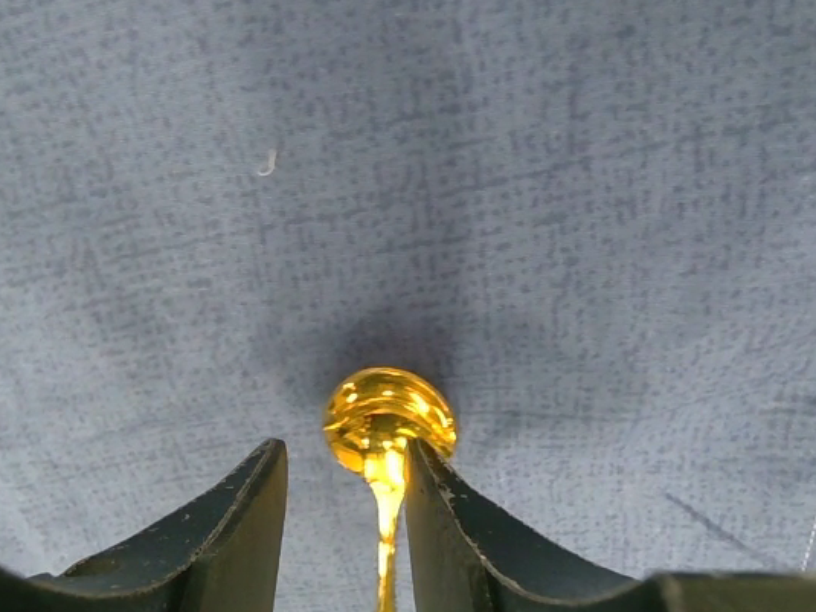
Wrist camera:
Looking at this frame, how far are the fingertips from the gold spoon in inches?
About 0.6 inches
